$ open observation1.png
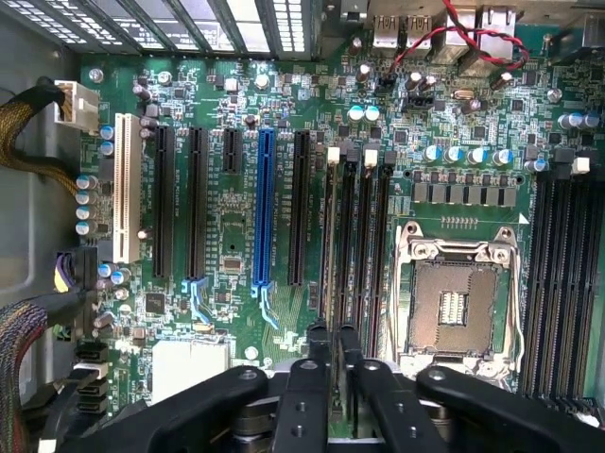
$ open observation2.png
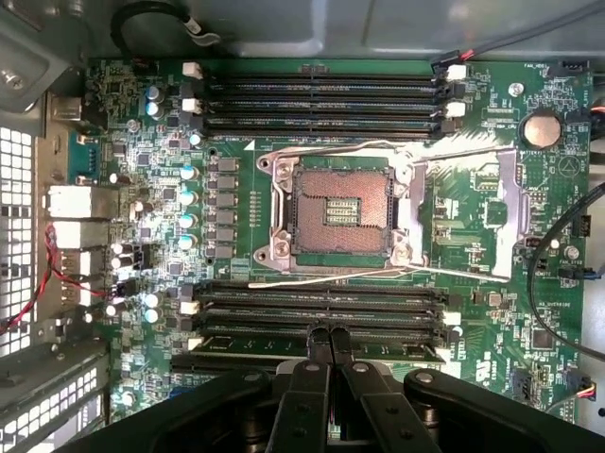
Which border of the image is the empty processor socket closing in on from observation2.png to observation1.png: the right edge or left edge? Right edge
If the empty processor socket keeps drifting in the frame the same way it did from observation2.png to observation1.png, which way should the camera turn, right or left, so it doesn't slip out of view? Right
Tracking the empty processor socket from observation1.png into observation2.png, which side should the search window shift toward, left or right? Left
